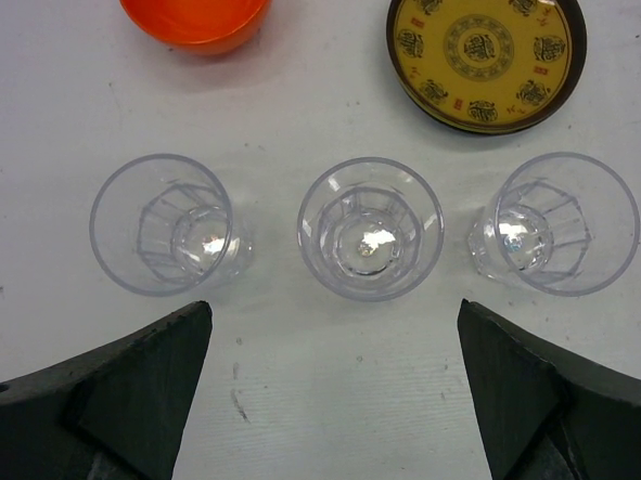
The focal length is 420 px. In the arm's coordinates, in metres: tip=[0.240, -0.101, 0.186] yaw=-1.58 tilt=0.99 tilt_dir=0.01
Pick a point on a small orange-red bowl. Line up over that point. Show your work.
Small orange-red bowl: pixel (208, 27)
Spot straight below the gripper: (344, 330)
Error right in the picture ~ -0.107 m
Error up in the picture ~ 0.232 m
Picture right, in the arm's axes = (cos(yaw), sin(yaw)) = (cos(-1.58), sin(-1.58)) = (-0.009, -1.000)
Picture up, in the arm's axes = (-sin(yaw), cos(yaw)) = (1.000, -0.009)
Move = error right * picture right + error up * picture up = -0.107 * (-0.009, -1.000) + 0.232 * (1.000, -0.009) = (0.233, 0.105) m
Goal = tip + move = (0.240, -0.101) + (0.233, 0.105) = (0.473, 0.004) m
Length of the move = sqrt(0.233**2 + 0.105**2) = 0.256 m
Lined up to begin with (within 0.02 m)? 0.256 >= 0.02, so no
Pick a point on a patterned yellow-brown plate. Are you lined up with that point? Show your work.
Patterned yellow-brown plate: pixel (488, 65)
Spot straight below the gripper: (344, 330)
Error right in the picture ~ 0.110 m
Error up in the picture ~ 0.202 m
Picture right, in the arm's axes = (cos(yaw), sin(yaw)) = (cos(-1.58), sin(-1.58)) = (-0.009, -1.000)
Picture up, in the arm's axes = (-sin(yaw), cos(yaw)) = (1.000, -0.009)
Move = error right * picture right + error up * picture up = 0.110 * (-0.009, -1.000) + 0.202 * (1.000, -0.009) = (0.201, -0.112) m
Goal = tip + move = (0.240, -0.101) + (0.201, -0.112) = (0.441, -0.213) m
Length of the move = sqrt(0.201**2 + (-0.112)**2) = 0.230 m
Lined up (within 0.02 m)? 0.230 >= 0.02, so no
